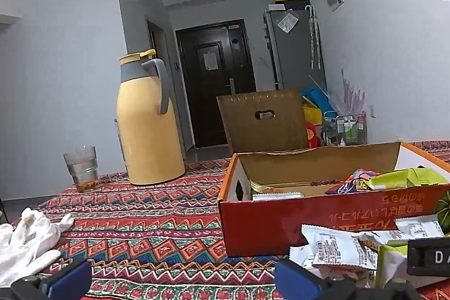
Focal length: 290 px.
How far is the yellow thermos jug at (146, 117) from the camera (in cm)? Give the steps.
Real size ≈ 13.4 cm
Edge pixels: (117, 122), (174, 113)
Size in the image = √((174 - 117)² + (122 - 113)²) = 58 px
Distance = focal length × real size / size in the image = 290 × 13.4 / 58 = 67.0 cm
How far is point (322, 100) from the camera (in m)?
2.412
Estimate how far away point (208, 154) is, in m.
4.169
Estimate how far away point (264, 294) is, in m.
0.250
